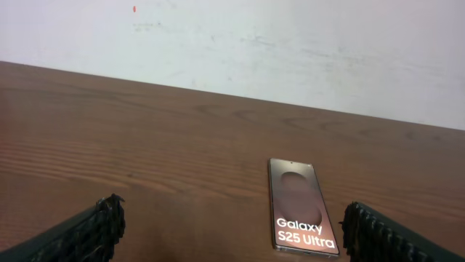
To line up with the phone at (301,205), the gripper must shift right.
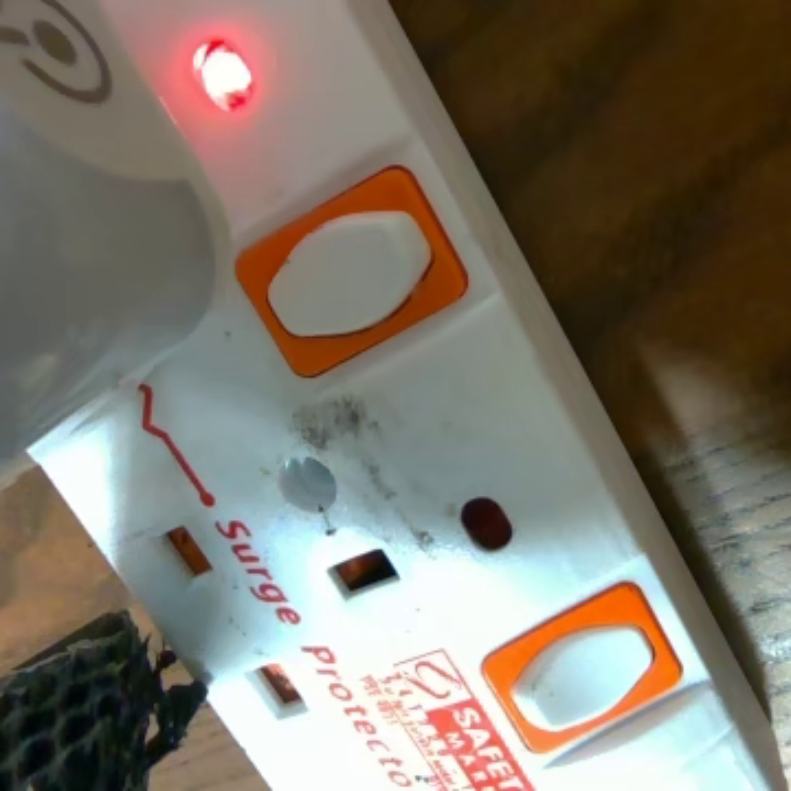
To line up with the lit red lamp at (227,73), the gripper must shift left.
